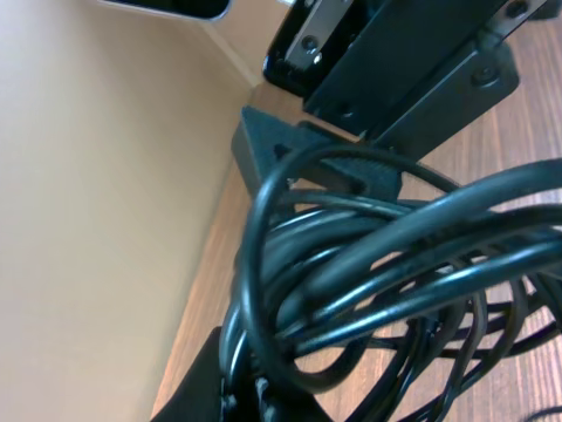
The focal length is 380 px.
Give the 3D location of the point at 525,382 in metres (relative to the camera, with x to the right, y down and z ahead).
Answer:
(0.216, 0.153, 0.354)

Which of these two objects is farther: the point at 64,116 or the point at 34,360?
the point at 64,116

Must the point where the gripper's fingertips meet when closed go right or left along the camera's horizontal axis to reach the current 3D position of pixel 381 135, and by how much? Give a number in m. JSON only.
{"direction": "right", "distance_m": 0.047}

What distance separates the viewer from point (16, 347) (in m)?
0.472

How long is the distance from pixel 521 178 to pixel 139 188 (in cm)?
66.0

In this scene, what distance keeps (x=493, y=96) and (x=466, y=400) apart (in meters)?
0.342

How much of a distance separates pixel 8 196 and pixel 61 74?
0.221 m

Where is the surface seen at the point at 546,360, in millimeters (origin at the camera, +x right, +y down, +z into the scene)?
(234, 132, 354)

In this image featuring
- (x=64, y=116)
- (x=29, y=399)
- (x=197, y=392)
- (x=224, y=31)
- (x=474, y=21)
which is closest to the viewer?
(x=197, y=392)

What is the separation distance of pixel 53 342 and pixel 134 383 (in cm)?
15.2

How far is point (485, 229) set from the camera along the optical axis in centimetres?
8.5

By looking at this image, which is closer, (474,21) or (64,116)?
(474,21)

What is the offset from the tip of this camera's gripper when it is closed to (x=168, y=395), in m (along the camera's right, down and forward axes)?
(-0.172, 0.262, 0.497)

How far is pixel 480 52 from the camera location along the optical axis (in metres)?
0.117

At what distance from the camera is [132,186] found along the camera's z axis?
2.146 ft

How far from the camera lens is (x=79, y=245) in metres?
0.562

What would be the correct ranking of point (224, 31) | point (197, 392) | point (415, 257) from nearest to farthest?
1. point (197, 392)
2. point (415, 257)
3. point (224, 31)

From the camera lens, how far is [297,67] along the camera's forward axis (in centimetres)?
13.8

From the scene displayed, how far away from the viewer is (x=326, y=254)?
9.9cm

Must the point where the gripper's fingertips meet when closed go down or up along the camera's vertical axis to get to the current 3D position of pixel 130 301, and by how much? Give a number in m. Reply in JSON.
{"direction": "down", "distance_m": 0.118}

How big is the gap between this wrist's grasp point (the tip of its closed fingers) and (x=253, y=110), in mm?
81

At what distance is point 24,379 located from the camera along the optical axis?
0.472m

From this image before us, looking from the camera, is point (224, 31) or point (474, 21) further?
point (224, 31)

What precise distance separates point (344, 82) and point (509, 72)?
1.97 inches

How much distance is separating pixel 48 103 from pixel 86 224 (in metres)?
0.197

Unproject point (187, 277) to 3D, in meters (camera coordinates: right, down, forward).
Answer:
(-0.179, 0.127, 0.715)

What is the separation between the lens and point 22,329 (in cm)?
48.1
